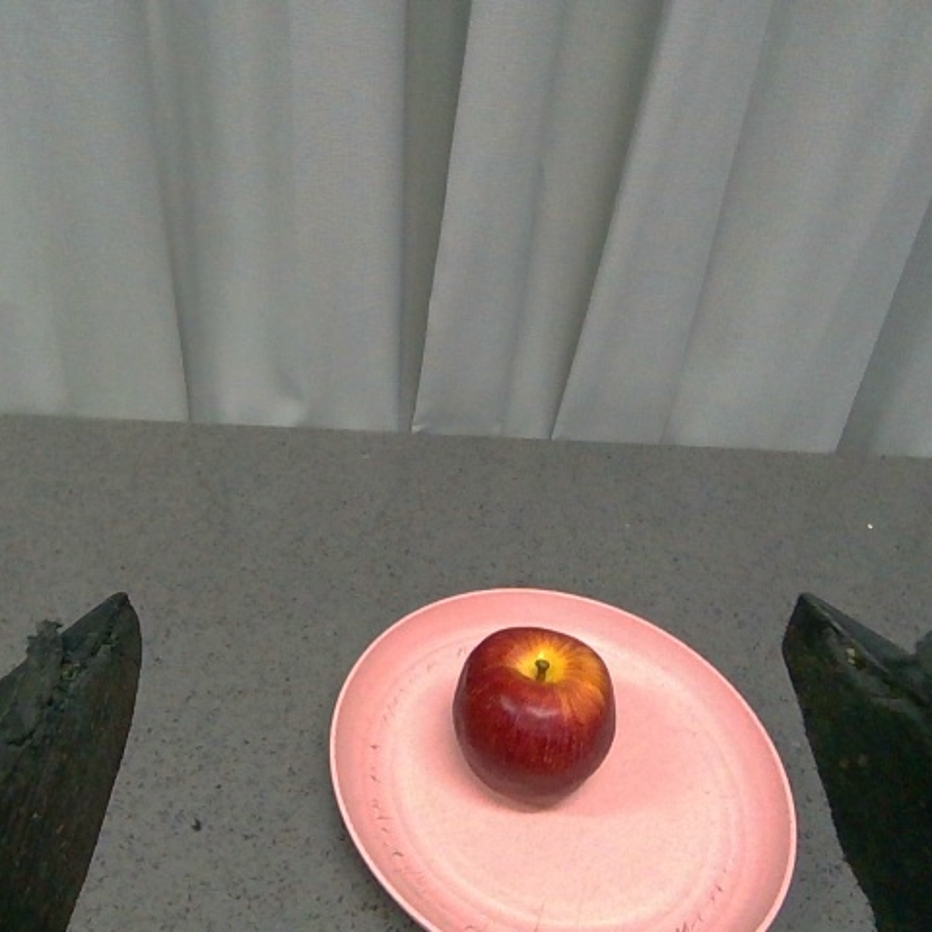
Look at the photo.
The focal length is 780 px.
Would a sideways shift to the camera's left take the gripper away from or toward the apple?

away from

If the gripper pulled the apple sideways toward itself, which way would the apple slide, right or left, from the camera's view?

left

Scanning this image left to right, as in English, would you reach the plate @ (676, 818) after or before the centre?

after

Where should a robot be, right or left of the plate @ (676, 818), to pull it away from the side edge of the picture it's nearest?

left

